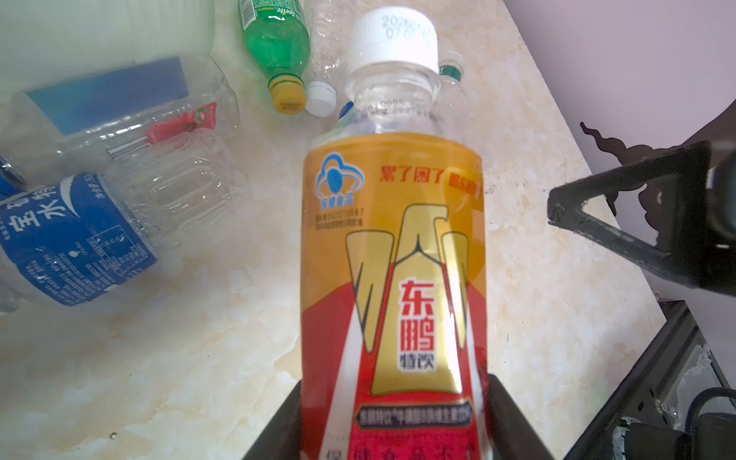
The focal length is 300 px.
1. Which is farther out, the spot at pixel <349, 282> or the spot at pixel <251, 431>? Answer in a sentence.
Between the spot at pixel <251, 431> and the spot at pixel <349, 282>, the one that lies farther from the camera is the spot at pixel <251, 431>.
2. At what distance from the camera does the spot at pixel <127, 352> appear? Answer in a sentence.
The range from the camera to the spot at pixel <127, 352> is 215 millimeters.
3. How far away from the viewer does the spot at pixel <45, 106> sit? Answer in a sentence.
From the lens, the spot at pixel <45, 106> is about 213 millimeters away.
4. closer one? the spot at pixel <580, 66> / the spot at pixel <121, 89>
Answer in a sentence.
The spot at pixel <580, 66> and the spot at pixel <121, 89> differ in depth, and the closer of them is the spot at pixel <121, 89>.
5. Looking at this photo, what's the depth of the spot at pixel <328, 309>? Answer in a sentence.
In this image, the depth of the spot at pixel <328, 309> is roughly 72 millimeters.
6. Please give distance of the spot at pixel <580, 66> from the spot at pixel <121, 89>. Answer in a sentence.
Measured in 3D, the distance from the spot at pixel <580, 66> to the spot at pixel <121, 89> is 682 millimeters.
